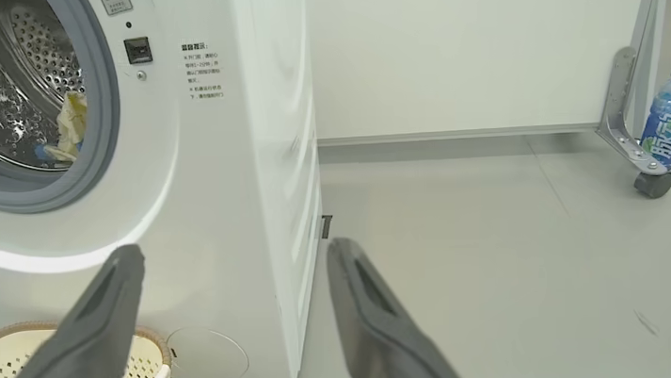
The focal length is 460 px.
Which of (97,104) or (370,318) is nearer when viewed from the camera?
(370,318)

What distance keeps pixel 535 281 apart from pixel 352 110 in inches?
19.26

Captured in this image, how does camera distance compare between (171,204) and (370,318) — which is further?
(171,204)

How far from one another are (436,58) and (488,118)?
178 mm

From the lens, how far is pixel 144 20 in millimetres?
354

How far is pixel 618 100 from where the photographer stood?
1.047 metres

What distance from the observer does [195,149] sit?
398 millimetres

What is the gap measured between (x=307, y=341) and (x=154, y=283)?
27.3 cm

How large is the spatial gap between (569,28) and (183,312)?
0.885 m

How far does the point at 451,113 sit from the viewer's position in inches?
41.68

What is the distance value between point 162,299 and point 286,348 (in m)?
0.155

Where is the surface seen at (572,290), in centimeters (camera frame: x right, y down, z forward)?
(34.0, 15.0, 76.2)

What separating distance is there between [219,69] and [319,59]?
2.141ft

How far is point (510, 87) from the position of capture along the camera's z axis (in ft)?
3.389

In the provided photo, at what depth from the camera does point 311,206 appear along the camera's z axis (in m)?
0.730

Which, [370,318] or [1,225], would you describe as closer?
[370,318]

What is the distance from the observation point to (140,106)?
397mm

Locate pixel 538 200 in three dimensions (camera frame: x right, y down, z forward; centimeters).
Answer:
(37.3, 2.2, 97.2)

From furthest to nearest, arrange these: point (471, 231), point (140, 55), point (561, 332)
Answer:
point (471, 231)
point (561, 332)
point (140, 55)

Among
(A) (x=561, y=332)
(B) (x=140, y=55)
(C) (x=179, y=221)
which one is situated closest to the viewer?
(B) (x=140, y=55)

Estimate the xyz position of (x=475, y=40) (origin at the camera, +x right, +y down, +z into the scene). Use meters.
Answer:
(0.264, -0.290, 0.980)

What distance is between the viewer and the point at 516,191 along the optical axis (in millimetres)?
1000

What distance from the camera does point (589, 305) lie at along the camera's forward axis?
73.5 cm
